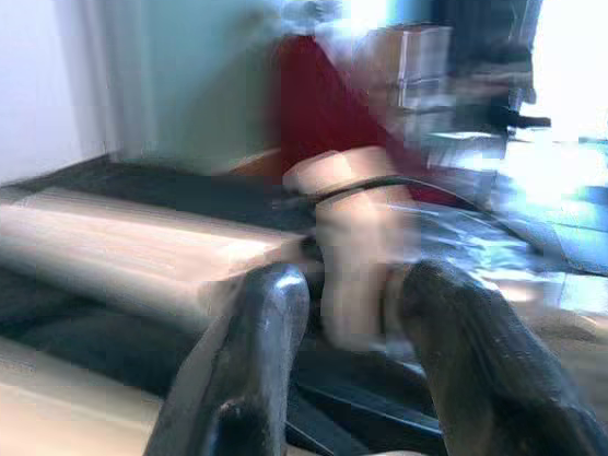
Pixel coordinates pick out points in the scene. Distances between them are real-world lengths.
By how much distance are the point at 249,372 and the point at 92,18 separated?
3.180 ft

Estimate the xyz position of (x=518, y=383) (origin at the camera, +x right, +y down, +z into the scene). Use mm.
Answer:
(29, 21, 59)

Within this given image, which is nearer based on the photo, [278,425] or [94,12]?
[278,425]

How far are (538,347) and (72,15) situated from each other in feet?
3.172

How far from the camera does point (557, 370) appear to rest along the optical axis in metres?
0.061

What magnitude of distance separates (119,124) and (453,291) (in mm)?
976

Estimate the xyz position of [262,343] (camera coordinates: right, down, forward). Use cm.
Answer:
(-0.6, 1.8, 6.8)

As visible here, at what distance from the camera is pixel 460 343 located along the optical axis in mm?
71

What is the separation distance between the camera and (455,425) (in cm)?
7.2

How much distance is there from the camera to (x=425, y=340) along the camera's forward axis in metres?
0.088

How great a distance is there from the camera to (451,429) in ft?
0.242

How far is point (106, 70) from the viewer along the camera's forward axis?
891 mm

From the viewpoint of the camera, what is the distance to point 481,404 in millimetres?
64

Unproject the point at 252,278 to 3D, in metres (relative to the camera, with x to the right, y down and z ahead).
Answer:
(-0.010, 0.010, 0.085)

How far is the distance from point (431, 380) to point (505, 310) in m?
0.023

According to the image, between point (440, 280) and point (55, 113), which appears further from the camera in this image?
point (55, 113)

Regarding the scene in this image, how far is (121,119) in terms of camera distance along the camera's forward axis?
0.941m

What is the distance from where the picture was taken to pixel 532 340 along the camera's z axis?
6.5 cm
